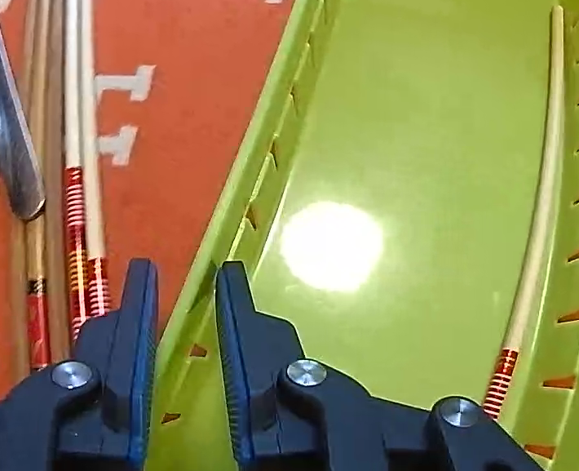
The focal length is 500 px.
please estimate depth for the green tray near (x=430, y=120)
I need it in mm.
about 177 millimeters
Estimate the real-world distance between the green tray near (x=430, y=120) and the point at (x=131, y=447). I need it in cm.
about 15.1 centimeters
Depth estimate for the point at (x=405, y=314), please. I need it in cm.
about 16.0 centimeters
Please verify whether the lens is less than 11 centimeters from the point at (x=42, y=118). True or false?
false
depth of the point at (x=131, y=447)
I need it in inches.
about 2.7 inches
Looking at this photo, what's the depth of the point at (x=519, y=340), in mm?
about 155 millimeters
